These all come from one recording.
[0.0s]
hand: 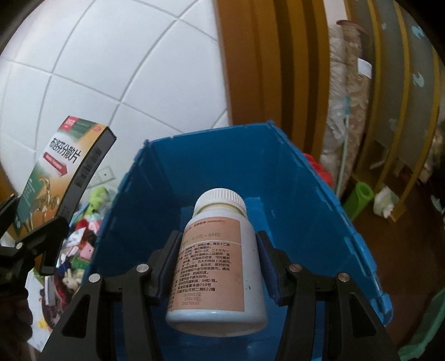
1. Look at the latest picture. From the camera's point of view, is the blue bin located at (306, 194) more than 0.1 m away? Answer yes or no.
yes
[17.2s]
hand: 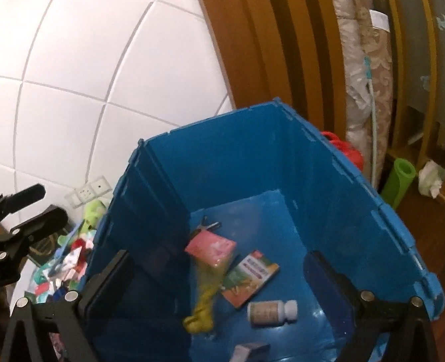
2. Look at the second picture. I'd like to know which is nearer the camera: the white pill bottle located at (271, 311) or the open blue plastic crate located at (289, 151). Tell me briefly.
The white pill bottle is nearer.
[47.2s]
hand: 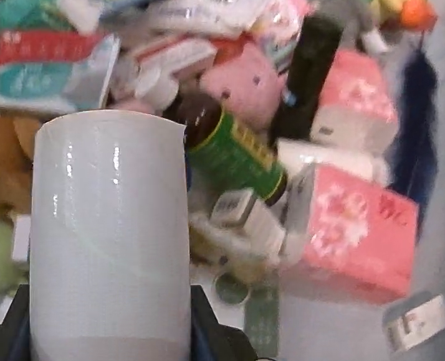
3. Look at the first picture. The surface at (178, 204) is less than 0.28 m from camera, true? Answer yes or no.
no
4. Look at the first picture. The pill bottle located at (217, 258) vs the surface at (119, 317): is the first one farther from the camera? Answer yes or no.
no
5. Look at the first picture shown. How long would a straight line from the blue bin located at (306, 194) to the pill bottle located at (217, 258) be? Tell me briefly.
0.291 m or so.
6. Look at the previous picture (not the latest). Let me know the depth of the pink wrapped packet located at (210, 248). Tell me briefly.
Looks like 0.509 m.
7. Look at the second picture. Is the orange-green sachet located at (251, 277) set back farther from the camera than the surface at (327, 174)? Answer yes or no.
yes
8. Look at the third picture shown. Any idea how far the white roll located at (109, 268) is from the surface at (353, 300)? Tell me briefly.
That's roughly 0.305 m.
